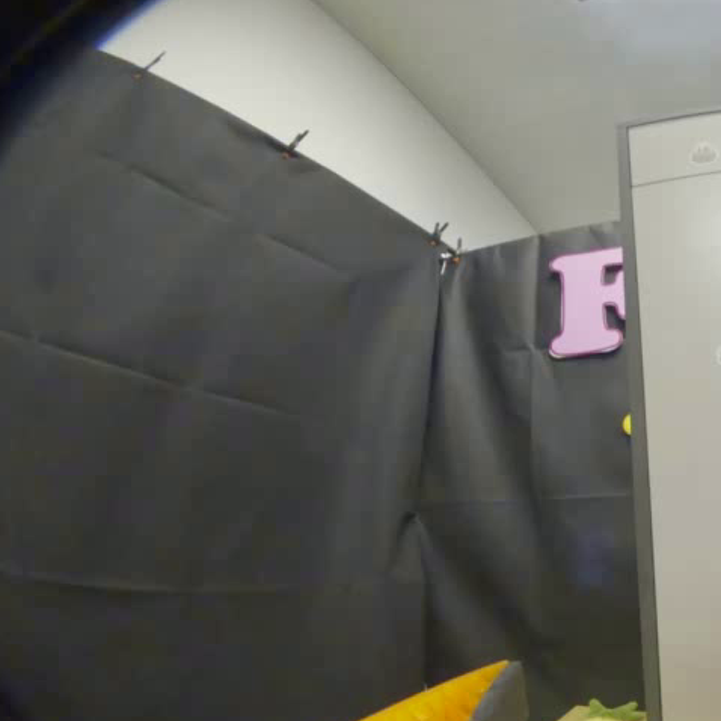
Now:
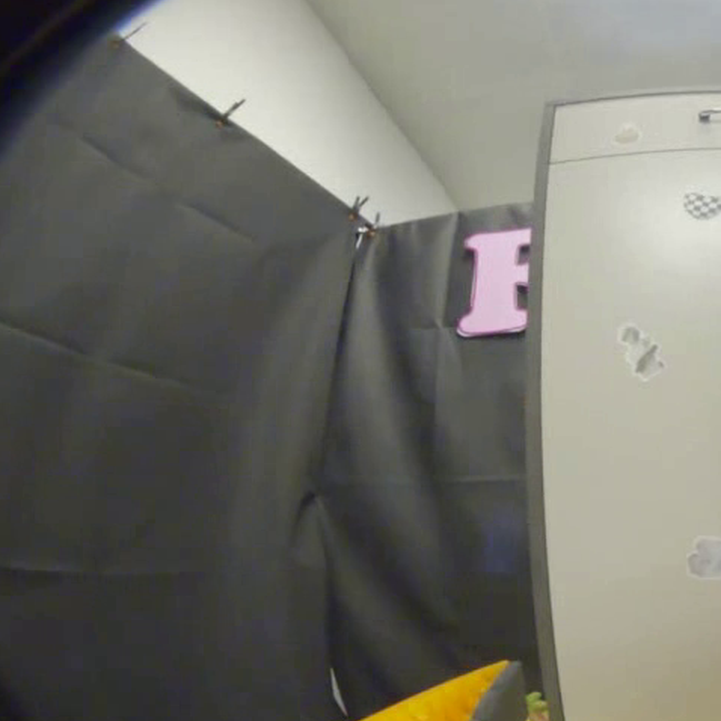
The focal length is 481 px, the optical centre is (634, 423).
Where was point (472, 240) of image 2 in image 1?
[557, 263]
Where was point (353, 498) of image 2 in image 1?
[452, 516]
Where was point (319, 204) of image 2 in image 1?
[399, 231]
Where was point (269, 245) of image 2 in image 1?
[354, 274]
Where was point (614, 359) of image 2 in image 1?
[715, 379]
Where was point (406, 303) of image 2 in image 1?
[496, 327]
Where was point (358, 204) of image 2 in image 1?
[438, 230]
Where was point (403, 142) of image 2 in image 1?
[474, 168]
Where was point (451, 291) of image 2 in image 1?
[540, 314]
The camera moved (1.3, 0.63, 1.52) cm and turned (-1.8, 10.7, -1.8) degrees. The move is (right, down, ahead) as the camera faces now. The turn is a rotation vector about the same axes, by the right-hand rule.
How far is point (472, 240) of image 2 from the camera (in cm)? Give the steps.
In image 1: (557, 263)
Lens distortion: too large to triangulate
Depth by eye ≈ 117.4 cm
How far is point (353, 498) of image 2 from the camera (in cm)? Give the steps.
In image 1: (452, 516)
Lens distortion: too large to triangulate
Depth by eye ≈ 100.3 cm
